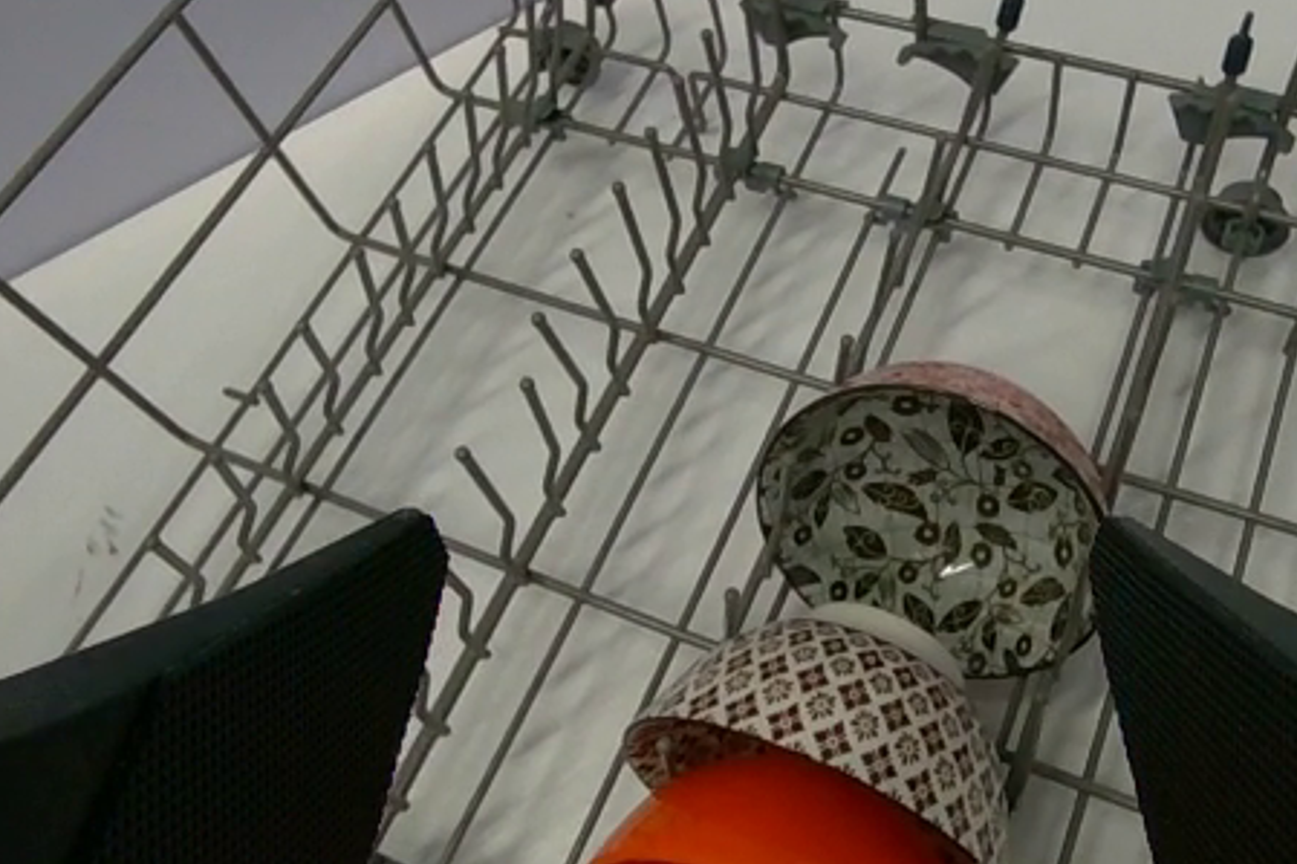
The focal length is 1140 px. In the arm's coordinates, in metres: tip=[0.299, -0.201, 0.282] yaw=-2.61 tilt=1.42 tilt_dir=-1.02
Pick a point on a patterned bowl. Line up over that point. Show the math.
Patterned bowl: pixel (816, 686)
Where the gripper would land: (851, 798)
Error right in the picture: about -0.008 m
Error up in the picture: about 0.027 m
Picture right, in the arm's axes = (cos(yaw), sin(yaw)) = (cos(-2.61), sin(-2.61)) = (-0.862, -0.507)
Picture up, in the arm's axes = (-sin(yaw), cos(yaw)) = (0.507, -0.862)
Move = error right * picture right + error up * picture up = -0.008 * (-0.862, -0.507) + 0.027 * (0.507, -0.862) = (0.021, -0.019) m
New position = tip + move = (0.299, -0.201) + (0.021, -0.019) = (0.320, -0.220) m
Length of the move = sqrt(0.021^2 + (-0.019)^2) = 0.028 m
Lined up to begin with (within 0.02 m)? 0.028 >= 0.02, so no
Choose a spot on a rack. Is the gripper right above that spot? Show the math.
Rack: pixel (686, 195)
Where the gripper would land: (851, 798)
Error right in the picture: about -0.080 m
Error up in the picture: about 0.282 m
Picture right, in the arm's axes = (cos(yaw), sin(yaw)) = (cos(-2.61), sin(-2.61)) = (-0.862, -0.507)
Picture up, in the arm's axes = (-sin(yaw), cos(yaw)) = (0.507, -0.862)
Move = error right * picture right + error up * picture up = -0.080 * (-0.862, -0.507) + 0.282 * (0.507, -0.862) = (0.212, -0.203) m
New position = tip + move = (0.299, -0.201) + (0.212, -0.203) = (0.511, -0.404) m
Length of the move = sqrt(0.212^2 + (-0.203)^2) = 0.294 m
Lined up (within 0.02 m)? 0.294 >= 0.02, so no
